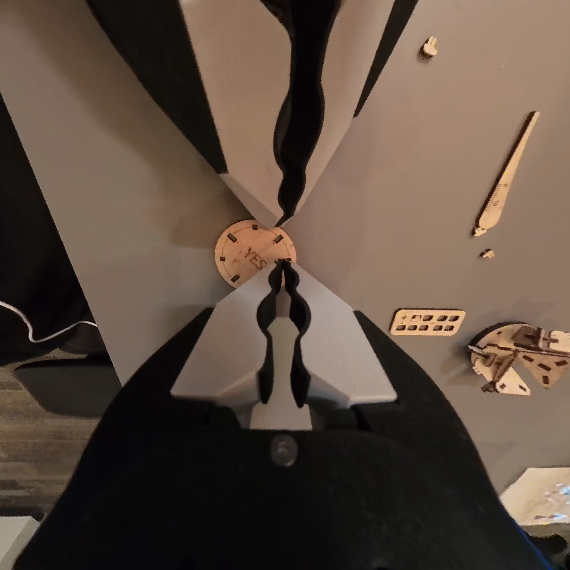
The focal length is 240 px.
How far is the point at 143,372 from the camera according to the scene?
0.070m

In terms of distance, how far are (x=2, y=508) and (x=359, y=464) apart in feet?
11.544

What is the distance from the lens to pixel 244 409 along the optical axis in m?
0.072

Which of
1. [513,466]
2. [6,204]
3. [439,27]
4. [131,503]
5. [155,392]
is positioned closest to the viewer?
[131,503]

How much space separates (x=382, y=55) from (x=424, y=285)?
0.140 m

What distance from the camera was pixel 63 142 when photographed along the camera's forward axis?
0.124 m

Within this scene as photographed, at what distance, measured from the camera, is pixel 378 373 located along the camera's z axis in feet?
0.231

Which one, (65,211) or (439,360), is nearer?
(65,211)

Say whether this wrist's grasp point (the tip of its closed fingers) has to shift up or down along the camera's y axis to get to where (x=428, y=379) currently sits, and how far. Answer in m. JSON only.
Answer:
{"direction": "down", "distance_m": 0.042}

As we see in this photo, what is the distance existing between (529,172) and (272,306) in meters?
0.166

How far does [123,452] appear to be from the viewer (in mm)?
53

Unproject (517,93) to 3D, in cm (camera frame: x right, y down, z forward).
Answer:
(11.5, -9.5, 11.8)

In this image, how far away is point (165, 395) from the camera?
0.064m

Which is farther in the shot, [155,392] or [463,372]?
[463,372]

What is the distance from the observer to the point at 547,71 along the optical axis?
11.5 centimetres

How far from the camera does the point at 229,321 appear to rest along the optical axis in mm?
88

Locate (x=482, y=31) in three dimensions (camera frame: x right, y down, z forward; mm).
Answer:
(88, -114, 107)

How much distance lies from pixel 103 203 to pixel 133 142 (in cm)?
4.0

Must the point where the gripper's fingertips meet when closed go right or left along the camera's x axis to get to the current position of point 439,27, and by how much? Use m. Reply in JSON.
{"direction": "right", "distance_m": 0.069}

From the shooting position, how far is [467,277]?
0.171 m

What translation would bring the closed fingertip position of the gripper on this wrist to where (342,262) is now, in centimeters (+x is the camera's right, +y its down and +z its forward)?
(3.9, -0.1, 1.0)

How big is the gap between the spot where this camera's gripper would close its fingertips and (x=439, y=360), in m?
0.171

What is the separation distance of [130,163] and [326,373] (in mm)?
145

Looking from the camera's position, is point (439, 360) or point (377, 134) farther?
point (439, 360)

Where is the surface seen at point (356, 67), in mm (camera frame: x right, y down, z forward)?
(23, -69, 76)

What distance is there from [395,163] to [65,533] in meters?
0.175

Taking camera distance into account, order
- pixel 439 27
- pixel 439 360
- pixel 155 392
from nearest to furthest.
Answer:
pixel 155 392
pixel 439 27
pixel 439 360
